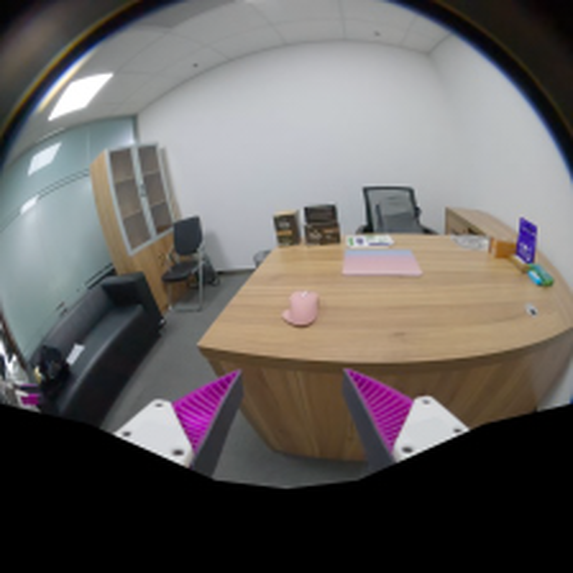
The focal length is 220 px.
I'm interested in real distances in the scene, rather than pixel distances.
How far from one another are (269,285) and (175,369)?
1.155 metres

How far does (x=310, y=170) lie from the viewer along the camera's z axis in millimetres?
1884

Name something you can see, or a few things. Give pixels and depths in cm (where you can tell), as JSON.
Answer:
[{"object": "office chair", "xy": [392, 211], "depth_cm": 140.7}, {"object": "small pink mouse", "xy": [303, 308], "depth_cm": 51.6}, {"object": "purple box", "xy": [528, 244]}, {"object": "glass-fronted cabinet", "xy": [139, 195]}, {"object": "large wooden desk", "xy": [410, 321], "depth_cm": 44.7}, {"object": "dark sofa", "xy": [83, 341]}]

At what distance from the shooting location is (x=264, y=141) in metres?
1.829

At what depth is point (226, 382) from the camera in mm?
134

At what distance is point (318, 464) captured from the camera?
0.738 meters

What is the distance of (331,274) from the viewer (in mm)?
698

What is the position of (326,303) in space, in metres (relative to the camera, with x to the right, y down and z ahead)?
(0.101, 0.044, 0.571)

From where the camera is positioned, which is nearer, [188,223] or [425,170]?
[425,170]

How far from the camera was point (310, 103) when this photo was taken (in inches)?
60.11

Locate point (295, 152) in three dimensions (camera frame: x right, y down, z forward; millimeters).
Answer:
(80, -1248, 1825)

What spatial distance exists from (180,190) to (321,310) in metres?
2.506

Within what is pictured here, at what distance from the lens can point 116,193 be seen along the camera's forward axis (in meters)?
1.465

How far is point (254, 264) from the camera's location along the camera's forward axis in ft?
8.336

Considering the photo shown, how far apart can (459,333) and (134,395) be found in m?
1.758

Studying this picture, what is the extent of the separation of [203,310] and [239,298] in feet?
5.061

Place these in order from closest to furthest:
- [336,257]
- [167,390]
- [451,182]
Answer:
[336,257]
[167,390]
[451,182]
